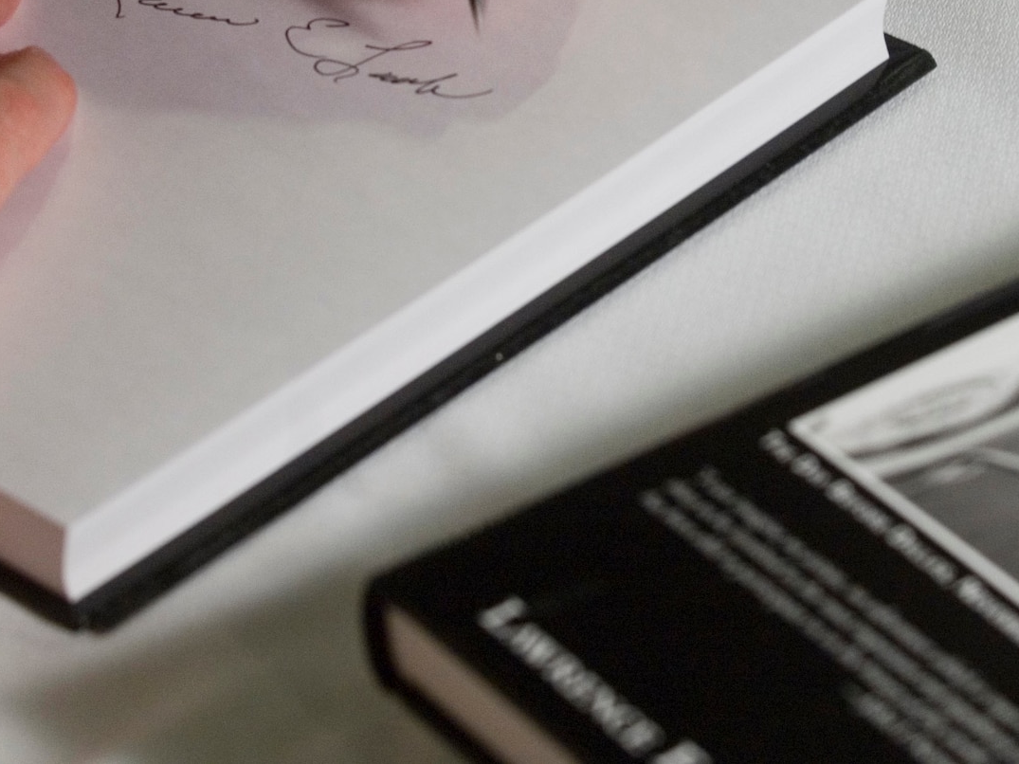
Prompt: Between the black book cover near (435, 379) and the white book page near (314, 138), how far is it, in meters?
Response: 0.054

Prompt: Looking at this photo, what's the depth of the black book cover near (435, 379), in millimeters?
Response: 513

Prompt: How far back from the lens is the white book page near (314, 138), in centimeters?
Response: 53.4

